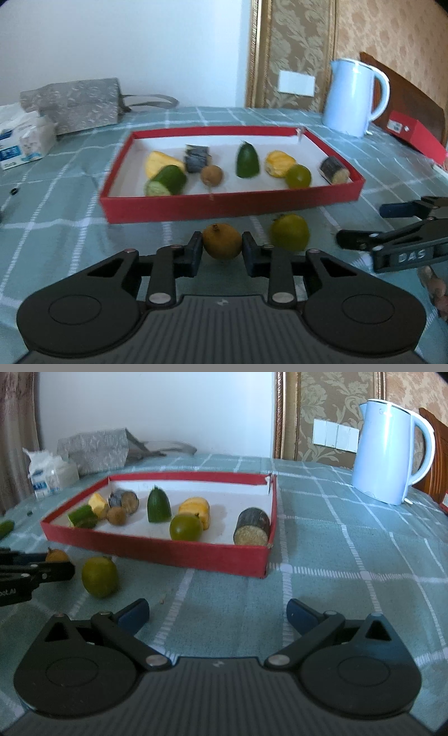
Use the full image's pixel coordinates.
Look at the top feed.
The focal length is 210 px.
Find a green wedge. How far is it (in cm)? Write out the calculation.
Position in the image: (246, 163)
Edges: (247, 142), (247, 178)
Size in pixels = 178 - 142 = 36 px
Actual size ≈ 4.8 cm
Depth = focal length · actual size / size in pixels = 210 · 4.8 / 36 = 28.0 cm
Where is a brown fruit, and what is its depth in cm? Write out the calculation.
Position in the image: (212, 175)
Edges: (206, 186), (217, 165)
Size in pixels = √((217 - 206)² + (186 - 165)²) = 24 px
Actual size ≈ 2.6 cm
Depth = focal length · actual size / size in pixels = 210 · 2.6 / 24 = 22.8 cm
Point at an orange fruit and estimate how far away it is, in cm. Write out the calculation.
Position in the image: (222, 240)
Edges: (221, 223), (221, 260)
Size in pixels = 260 - 223 = 37 px
Actual size ≈ 2.5 cm
Depth = focal length · actual size / size in pixels = 210 · 2.5 / 37 = 14.2 cm
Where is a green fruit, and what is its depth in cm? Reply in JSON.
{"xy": [290, 231], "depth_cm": 16.5}
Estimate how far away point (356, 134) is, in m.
0.53
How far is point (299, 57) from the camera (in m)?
0.67
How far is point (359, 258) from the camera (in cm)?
16.8
